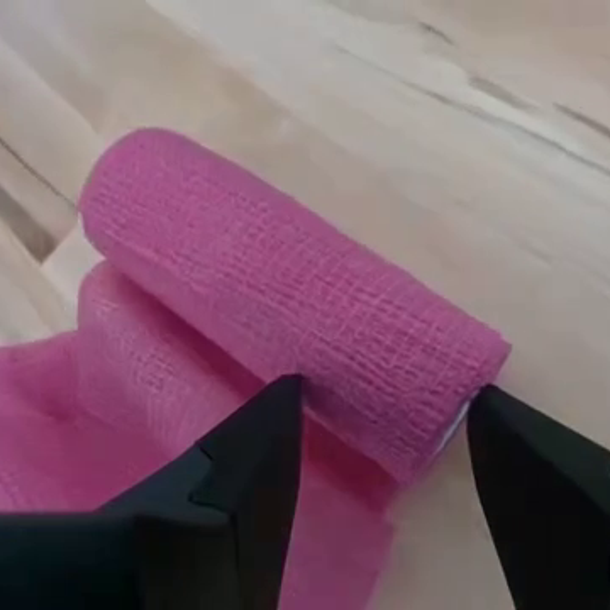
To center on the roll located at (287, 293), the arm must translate left.
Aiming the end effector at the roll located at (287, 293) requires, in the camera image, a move up.
